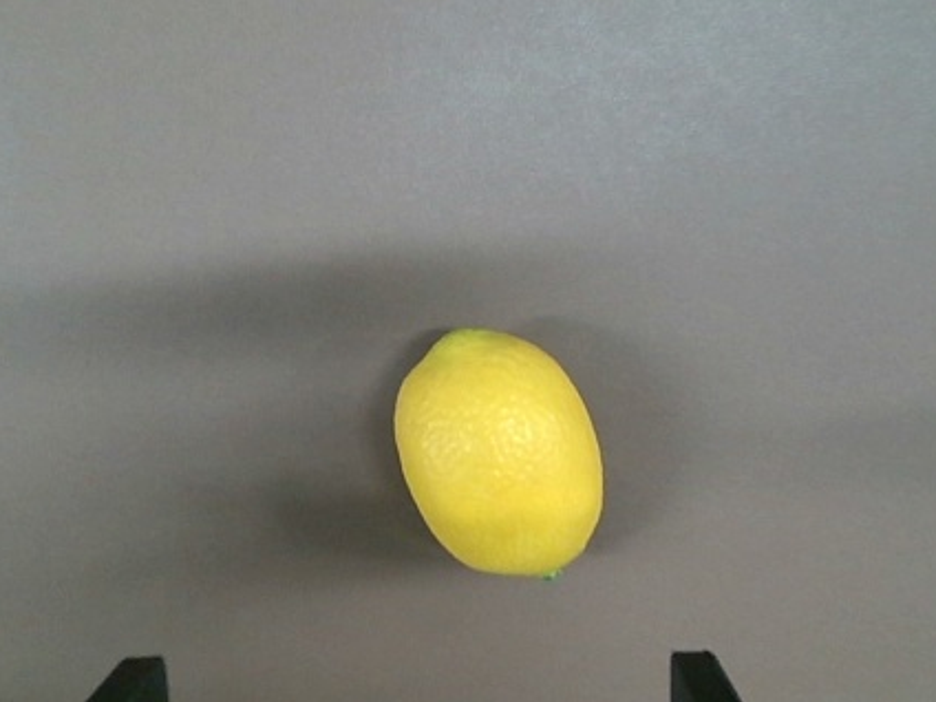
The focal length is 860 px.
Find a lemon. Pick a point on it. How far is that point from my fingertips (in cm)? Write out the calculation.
Where the fingertips would meet: pixel (421, 665), depth ≈ 16.4 cm
Lemon: pixel (495, 433), depth ≈ 26.4 cm
Forward = object depth - fingertip depth = 26.4 - 16.4 = 10.0 cm
Right of the fingertips ≈ 1.6 cm
Down from the fingertips ≈ -3.5 cm
Total distance = √(forward² + right² + down²) = √(10.0² + 1.6² + (-3.5)²) = 10.7 cm
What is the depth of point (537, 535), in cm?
26.8
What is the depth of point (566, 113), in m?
0.291
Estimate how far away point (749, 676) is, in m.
0.335
